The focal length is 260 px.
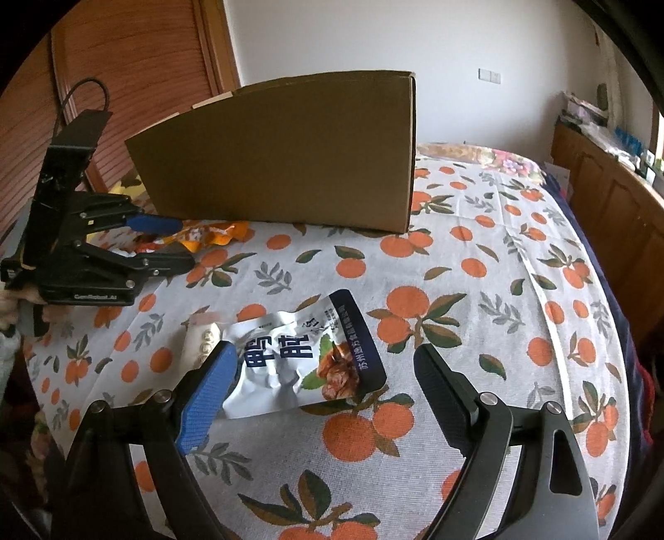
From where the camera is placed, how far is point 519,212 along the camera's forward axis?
0.208 m

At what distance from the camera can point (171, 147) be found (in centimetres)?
19.1

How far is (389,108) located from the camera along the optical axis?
128mm

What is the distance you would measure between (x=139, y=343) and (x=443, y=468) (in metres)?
0.212

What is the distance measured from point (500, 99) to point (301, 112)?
1.983 meters

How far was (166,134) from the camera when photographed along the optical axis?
0.589 ft

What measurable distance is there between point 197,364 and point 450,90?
2021 millimetres

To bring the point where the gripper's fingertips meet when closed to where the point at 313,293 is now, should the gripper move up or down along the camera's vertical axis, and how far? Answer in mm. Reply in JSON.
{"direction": "up", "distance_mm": 25}

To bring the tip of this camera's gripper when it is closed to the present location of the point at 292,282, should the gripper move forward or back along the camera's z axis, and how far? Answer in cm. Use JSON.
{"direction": "forward", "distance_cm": 4.9}

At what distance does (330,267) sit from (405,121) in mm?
113

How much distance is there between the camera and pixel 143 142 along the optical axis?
19.1 cm

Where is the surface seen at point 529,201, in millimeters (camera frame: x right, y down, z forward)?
(240, -87, 221)

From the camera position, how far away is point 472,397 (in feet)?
0.221

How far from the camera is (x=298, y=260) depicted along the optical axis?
194 millimetres

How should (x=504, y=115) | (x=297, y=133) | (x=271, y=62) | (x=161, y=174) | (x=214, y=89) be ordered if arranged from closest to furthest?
(x=297, y=133) → (x=161, y=174) → (x=214, y=89) → (x=504, y=115) → (x=271, y=62)

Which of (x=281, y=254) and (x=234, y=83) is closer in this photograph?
(x=281, y=254)

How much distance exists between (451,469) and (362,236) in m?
0.174

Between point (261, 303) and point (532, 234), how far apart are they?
249mm

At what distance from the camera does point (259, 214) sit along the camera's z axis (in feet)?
0.760

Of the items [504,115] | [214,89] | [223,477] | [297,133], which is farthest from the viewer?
[504,115]

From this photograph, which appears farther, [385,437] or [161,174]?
[161,174]

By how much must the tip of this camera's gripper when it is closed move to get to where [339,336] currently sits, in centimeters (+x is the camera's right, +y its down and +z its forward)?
(0.6, -0.5, 0.0)

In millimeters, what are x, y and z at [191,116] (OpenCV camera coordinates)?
(-112, -132, 161)

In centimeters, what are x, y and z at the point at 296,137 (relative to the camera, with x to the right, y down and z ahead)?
(-2.1, -9.7, 16.1)

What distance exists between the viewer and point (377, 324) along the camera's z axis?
0.147 metres

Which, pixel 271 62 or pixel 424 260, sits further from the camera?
pixel 271 62

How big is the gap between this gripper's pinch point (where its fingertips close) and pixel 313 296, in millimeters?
45
